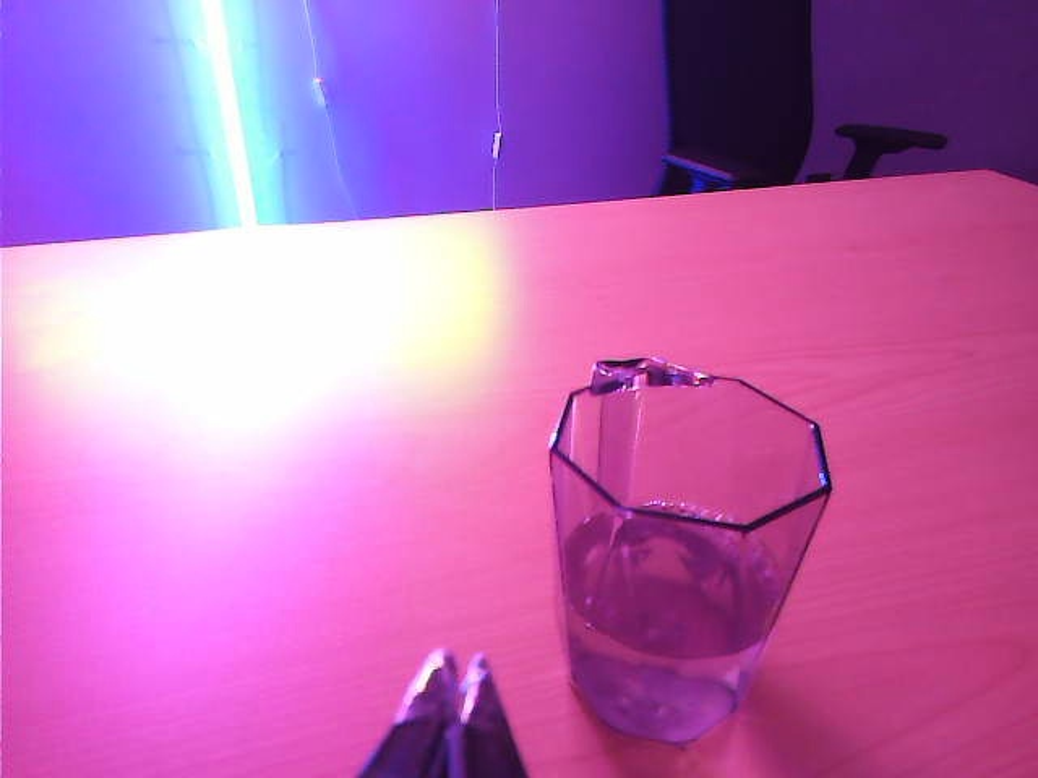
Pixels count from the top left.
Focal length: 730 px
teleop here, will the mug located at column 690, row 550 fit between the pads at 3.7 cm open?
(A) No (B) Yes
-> (A) No
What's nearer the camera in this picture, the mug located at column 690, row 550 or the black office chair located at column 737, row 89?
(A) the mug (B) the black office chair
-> (A) the mug
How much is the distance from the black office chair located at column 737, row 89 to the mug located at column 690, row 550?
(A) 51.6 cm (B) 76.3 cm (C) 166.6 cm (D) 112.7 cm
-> (C) 166.6 cm
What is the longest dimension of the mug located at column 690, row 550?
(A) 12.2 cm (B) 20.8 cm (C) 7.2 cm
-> (A) 12.2 cm
